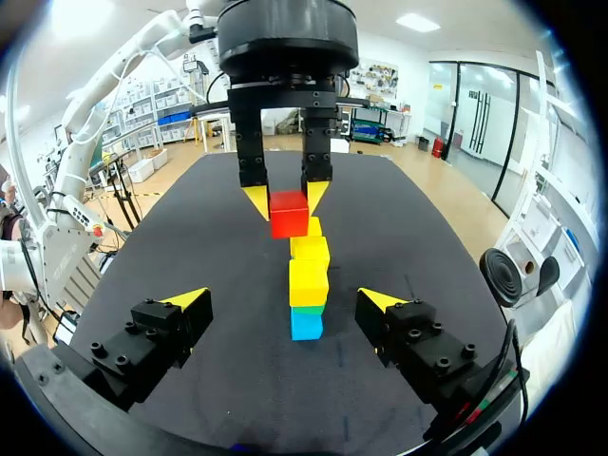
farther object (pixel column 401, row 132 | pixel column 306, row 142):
pixel column 401, row 132
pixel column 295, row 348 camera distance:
7 inches
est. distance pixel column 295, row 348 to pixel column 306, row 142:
8 inches
